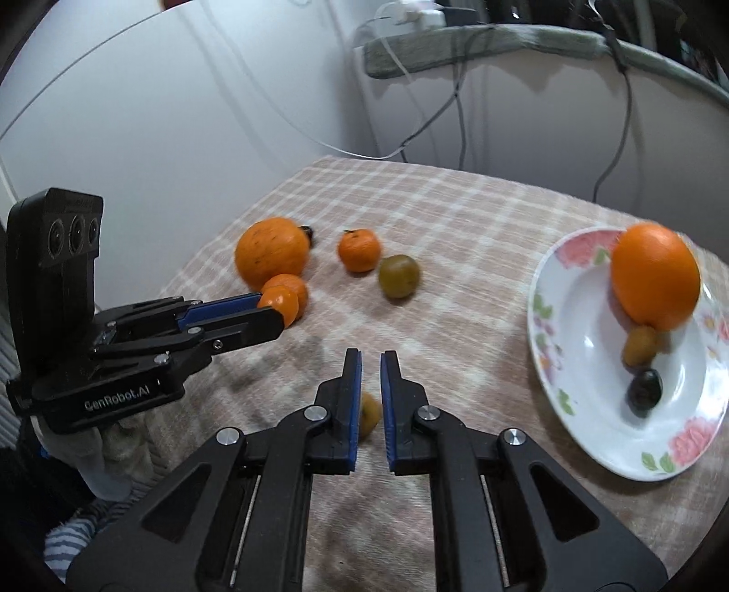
For my lab report, what is the width of the dark fruit @ x=398, y=272? I need it in cm.
3.0
